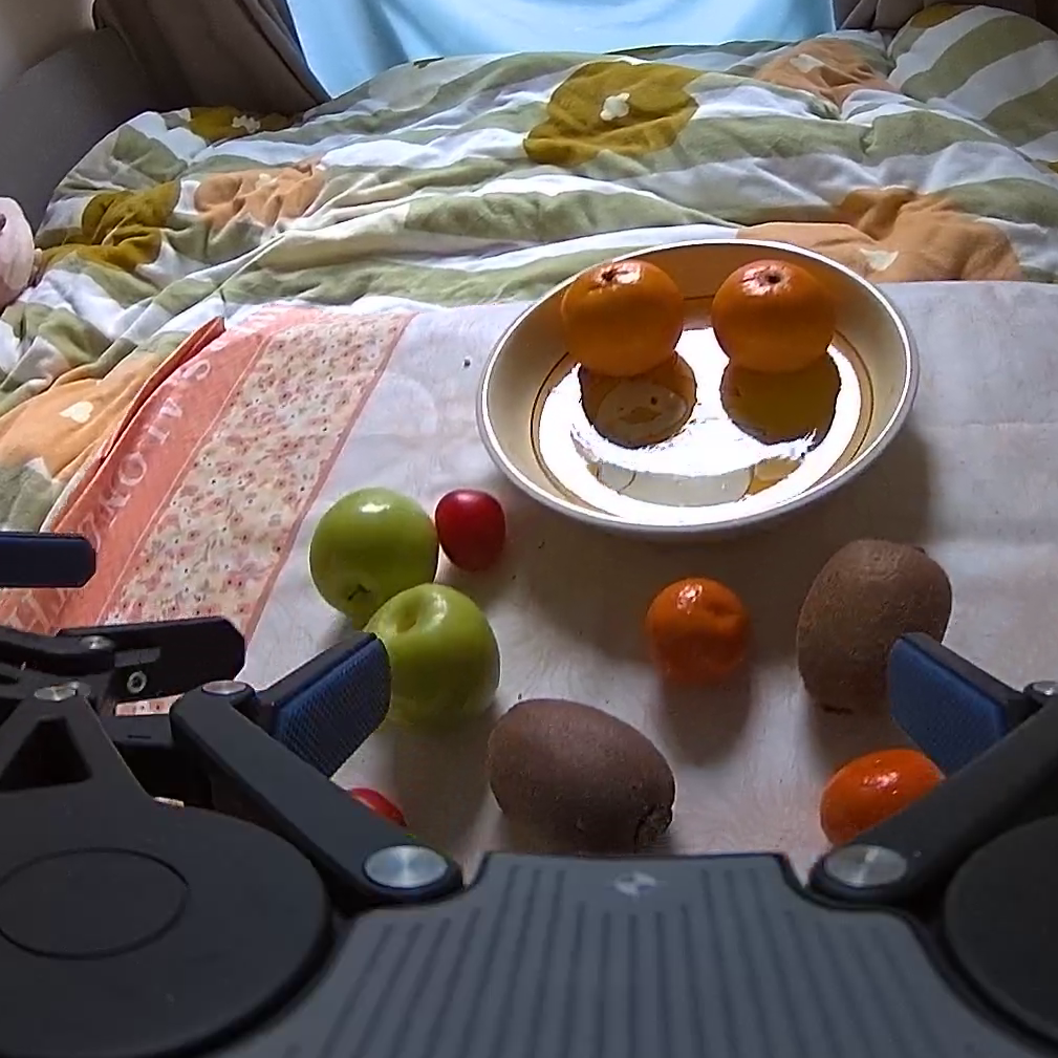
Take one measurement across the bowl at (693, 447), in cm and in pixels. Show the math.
Actual size: about 19.8 cm
Opposite edges: (478, 407), (916, 370)
Size in pixels = sqrt((916 - 478)^2 + (407 - 370)^2) = 440 px
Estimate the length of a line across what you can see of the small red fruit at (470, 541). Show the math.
Actual size: about 3.5 cm
Opposite edges: (470, 489), (470, 570)
Size in pixels = 570 - 489 = 81 px
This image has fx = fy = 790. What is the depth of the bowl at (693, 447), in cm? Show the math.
Depth = focal length * actual size / size in pixels = 790 * 19.8 / 440 = 35.5 cm
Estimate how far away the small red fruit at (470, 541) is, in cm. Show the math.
Depth = focal length * actual size / size in pixels = 790 * 3.5 / 81 = 34.1 cm
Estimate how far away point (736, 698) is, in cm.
27.4
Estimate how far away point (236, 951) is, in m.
0.042
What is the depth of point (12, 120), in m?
1.066
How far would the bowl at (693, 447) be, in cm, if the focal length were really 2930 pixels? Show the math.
Depth = focal length * actual size / size in pixels = 2930 * 19.8 / 440 = 131.8 cm
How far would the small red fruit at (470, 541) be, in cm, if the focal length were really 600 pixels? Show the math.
Depth = focal length * actual size / size in pixels = 600 * 3.5 / 81 = 25.9 cm
